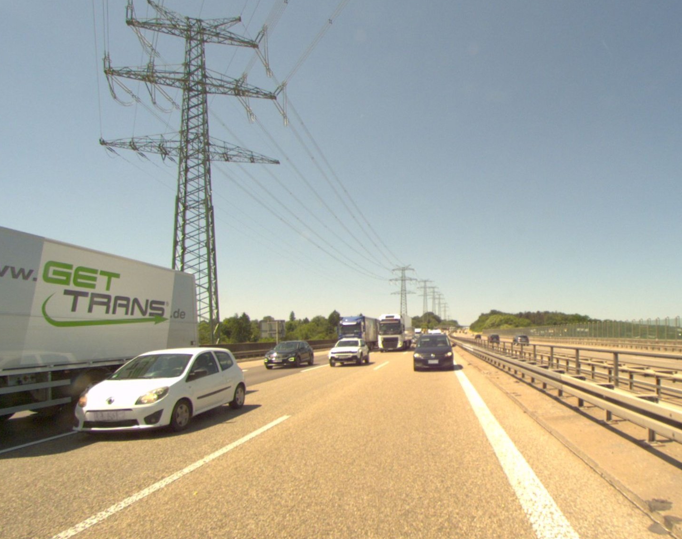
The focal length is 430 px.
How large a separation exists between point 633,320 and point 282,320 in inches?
1629

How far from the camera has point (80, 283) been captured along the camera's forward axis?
34.1 feet

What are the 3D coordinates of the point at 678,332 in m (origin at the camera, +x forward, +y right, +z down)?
(36.55, 33.56, 5.71)

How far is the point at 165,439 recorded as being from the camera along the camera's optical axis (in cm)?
814

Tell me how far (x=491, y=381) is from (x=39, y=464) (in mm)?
10852

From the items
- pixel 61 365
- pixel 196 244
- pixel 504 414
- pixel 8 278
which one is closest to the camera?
pixel 504 414

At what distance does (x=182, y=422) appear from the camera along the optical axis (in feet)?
26.7

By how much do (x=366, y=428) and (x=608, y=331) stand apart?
195 ft

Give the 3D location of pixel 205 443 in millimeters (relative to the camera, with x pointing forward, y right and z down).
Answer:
(7579, -2210, 2957)

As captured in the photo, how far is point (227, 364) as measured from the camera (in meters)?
10.5

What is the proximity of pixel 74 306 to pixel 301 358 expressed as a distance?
52.3 ft

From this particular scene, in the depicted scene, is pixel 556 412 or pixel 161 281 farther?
pixel 161 281

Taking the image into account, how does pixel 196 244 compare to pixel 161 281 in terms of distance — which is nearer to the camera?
pixel 161 281

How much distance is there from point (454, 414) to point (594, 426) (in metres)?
2.98

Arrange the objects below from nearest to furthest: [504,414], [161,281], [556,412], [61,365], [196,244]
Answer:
1. [556,412]
2. [504,414]
3. [61,365]
4. [161,281]
5. [196,244]

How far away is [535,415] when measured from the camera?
7277mm

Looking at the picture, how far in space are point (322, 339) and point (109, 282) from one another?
52185 millimetres

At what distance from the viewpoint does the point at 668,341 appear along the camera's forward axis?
38169 millimetres

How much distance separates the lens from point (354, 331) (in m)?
45.4

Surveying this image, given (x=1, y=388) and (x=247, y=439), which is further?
(x=1, y=388)

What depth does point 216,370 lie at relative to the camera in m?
9.80

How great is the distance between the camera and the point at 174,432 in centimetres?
792

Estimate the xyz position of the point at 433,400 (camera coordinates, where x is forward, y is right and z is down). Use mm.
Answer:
(10379, 2354, 3299)
